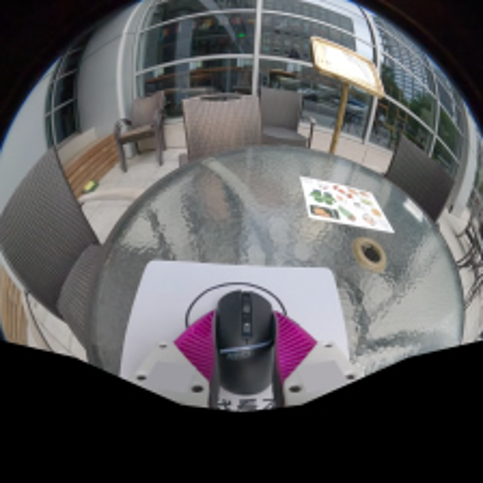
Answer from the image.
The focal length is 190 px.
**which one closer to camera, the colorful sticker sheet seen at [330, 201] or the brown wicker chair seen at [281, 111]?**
The colorful sticker sheet.

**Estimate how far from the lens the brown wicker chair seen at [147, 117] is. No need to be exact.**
195cm.

